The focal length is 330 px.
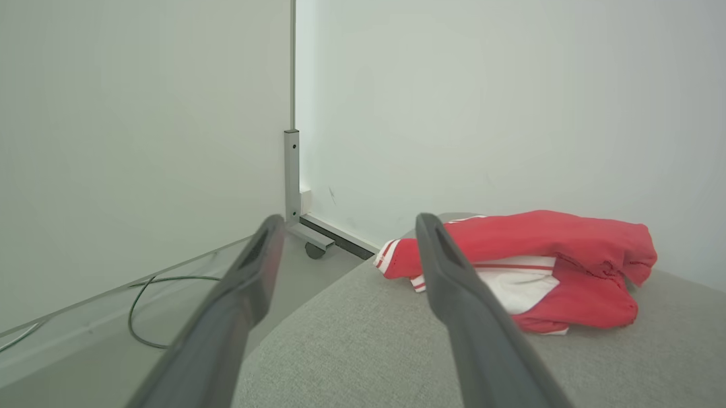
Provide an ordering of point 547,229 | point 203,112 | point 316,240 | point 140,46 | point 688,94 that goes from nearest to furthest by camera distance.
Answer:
point 547,229
point 688,94
point 140,46
point 203,112
point 316,240

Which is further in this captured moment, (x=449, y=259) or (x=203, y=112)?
(x=203, y=112)

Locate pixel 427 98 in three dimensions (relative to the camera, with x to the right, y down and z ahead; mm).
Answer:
(157, -254, 802)

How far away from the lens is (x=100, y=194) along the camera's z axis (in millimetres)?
631

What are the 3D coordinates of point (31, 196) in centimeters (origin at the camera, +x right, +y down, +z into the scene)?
(-59.9, -1.5, 54.1)

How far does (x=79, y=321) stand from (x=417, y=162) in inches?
34.95

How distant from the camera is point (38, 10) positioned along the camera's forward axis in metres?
0.484

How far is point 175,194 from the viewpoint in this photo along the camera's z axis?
756 millimetres

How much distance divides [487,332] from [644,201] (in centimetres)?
71.1

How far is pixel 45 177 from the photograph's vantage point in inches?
21.66

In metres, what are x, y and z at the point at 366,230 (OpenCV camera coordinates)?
(0.012, 0.082, 1.015)

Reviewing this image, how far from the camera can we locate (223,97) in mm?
785

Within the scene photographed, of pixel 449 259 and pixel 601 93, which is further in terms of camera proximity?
pixel 601 93

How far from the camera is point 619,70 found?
57.6 centimetres

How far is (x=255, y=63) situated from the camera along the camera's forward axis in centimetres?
82.8

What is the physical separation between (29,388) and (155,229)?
385 millimetres

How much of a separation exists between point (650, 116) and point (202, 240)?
0.992 meters

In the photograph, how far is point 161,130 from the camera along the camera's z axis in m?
0.693

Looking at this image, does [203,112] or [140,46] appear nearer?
[140,46]

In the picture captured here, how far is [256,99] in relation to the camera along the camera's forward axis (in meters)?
0.860

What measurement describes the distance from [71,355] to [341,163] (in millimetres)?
818

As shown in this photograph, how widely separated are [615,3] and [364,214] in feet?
2.366

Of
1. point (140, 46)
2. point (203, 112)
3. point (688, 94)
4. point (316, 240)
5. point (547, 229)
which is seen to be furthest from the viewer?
point (316, 240)
